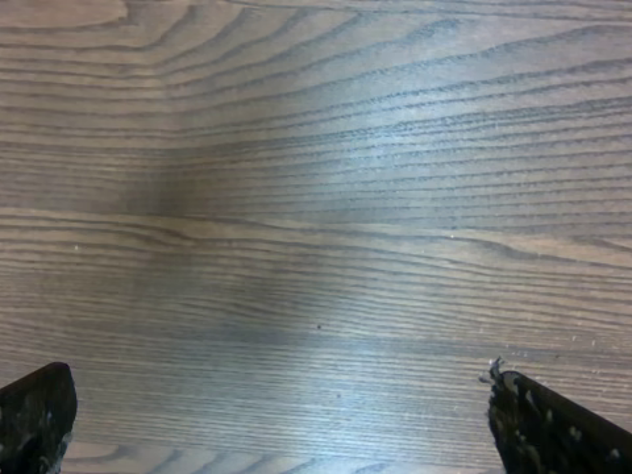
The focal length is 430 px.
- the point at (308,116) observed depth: 25.1 cm.
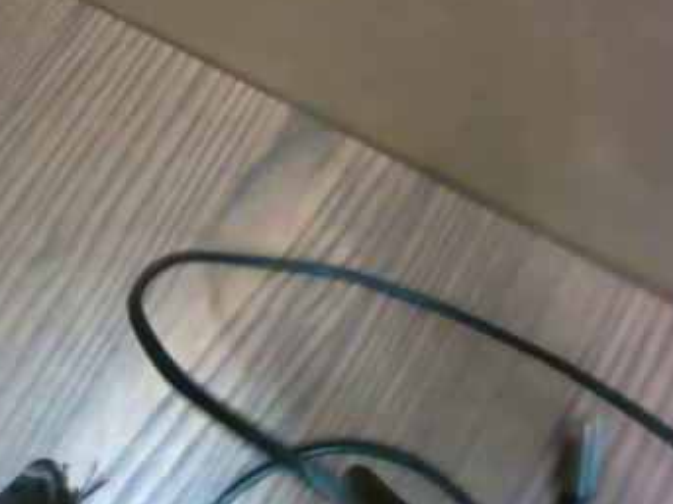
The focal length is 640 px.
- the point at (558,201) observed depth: 27.1 cm.
